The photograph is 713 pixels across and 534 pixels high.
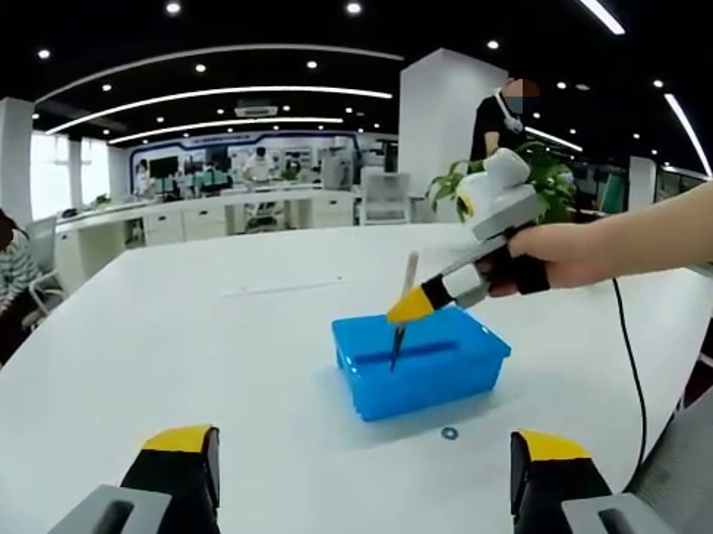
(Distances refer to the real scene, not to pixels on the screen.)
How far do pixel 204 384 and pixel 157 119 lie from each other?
653.3 cm

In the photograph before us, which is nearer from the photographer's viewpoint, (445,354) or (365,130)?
(445,354)

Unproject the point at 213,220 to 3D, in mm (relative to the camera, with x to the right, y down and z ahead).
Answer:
(-1234, -413, 2436)

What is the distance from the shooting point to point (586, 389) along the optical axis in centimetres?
27.8

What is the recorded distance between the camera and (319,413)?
0.28m

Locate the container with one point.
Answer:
[419,363]

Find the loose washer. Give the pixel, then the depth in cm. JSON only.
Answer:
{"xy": [451, 432], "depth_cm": 24.8}

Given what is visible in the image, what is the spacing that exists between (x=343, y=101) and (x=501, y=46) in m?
3.05

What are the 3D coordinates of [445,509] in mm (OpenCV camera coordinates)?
(65, 178, 168)

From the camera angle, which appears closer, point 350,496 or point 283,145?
point 350,496

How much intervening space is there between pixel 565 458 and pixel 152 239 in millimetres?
2896

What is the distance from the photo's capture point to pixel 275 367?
1.139 ft

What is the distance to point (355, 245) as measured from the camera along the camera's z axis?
934mm

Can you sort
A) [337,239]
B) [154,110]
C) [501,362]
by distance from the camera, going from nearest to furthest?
[501,362] → [337,239] → [154,110]

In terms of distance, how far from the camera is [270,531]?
149mm

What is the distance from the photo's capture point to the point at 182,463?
0.07m

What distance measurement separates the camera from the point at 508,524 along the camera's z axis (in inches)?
5.69

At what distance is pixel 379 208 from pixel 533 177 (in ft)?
7.67

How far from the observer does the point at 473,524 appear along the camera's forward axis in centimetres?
15.2
